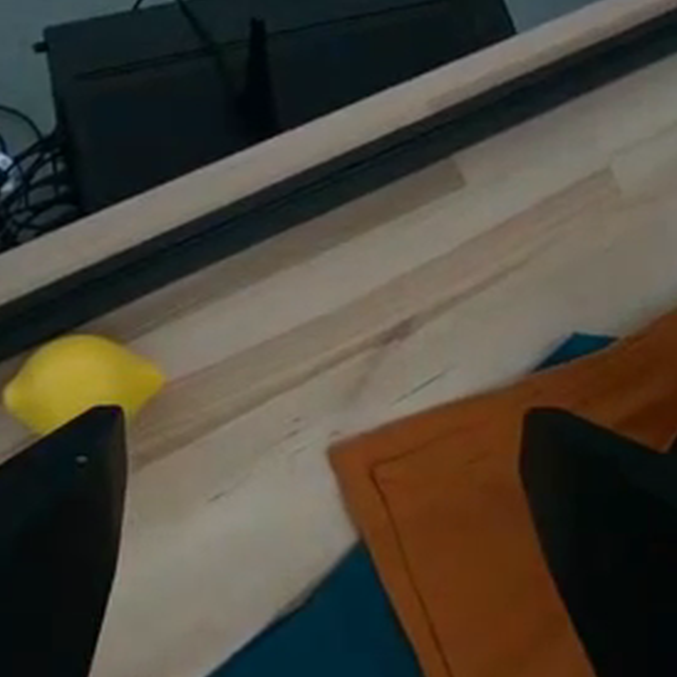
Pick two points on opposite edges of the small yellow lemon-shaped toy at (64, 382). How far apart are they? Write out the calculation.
True size ≈ 6.0 cm
Edge pixels: (4, 393), (156, 367)
Size in the image = √((156 - 4)² + (393 - 367)²) = 154 px
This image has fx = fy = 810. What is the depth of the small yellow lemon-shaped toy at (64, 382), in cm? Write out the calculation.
Distance from the camera = focal length × true size / size in the image = 810 × 6.0 / 154 = 31.6 cm
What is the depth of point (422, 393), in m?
0.376
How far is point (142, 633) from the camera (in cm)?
33.9
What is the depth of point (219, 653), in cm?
34.5
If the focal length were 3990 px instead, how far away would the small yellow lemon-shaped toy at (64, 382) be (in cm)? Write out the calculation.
Distance from the camera = focal length × true size / size in the image = 3990 × 6.0 / 154 = 155.5 cm
